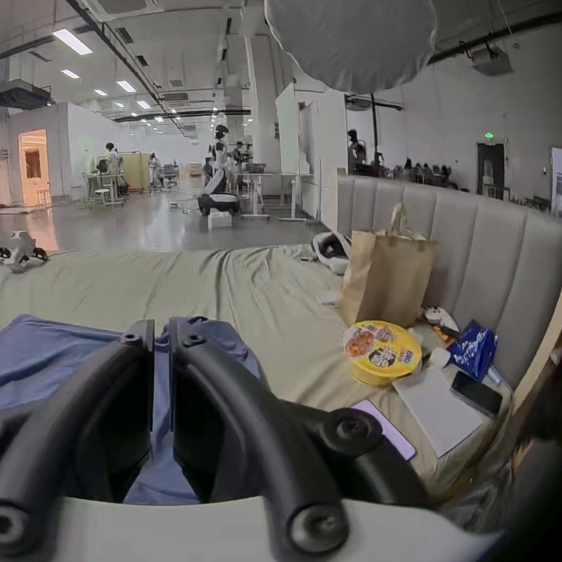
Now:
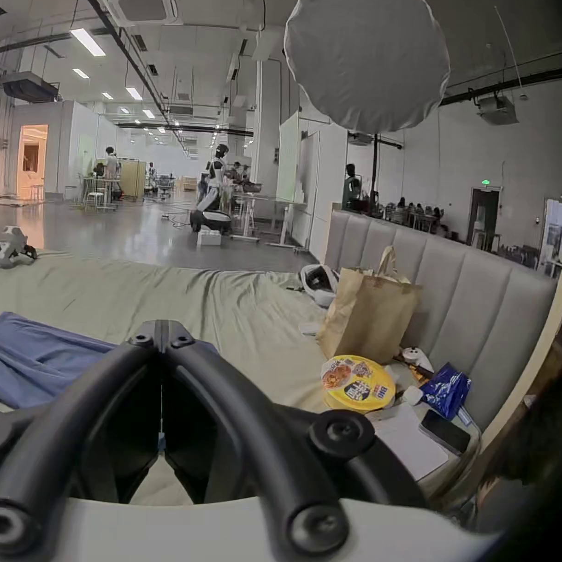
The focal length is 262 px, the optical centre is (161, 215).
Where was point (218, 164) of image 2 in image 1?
[220, 145]
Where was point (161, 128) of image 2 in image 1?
[159, 118]
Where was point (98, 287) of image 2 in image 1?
[110, 280]
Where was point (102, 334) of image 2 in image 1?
[116, 325]
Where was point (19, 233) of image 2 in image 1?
[26, 236]
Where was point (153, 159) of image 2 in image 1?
[155, 149]
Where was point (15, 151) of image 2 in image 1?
[17, 160]
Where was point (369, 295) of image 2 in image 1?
[384, 256]
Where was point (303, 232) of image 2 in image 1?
[312, 204]
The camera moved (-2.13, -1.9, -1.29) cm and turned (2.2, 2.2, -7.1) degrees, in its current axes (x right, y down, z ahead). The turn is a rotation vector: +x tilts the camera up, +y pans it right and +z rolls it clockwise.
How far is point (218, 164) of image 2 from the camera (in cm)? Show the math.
Same point in image 1: (220, 145)
Lens distortion: small
Without the rotation = (220, 145) rotated by (-2.2, -2.2, 7.1) degrees = (216, 163)
Parallax in x = 216 − 218 = -2 px, too small to triangulate
Estimated depth ≈ 435.5 cm
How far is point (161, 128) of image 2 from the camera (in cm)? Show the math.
Same point in image 1: (159, 118)
Lens distortion: small
Without the rotation = (159, 118) rotated by (-2.2, -2.2, 7.1) degrees = (160, 129)
Parallax in x = 160 − 161 = -1 px, too small to triangulate
Estimated depth ≈ 748.3 cm
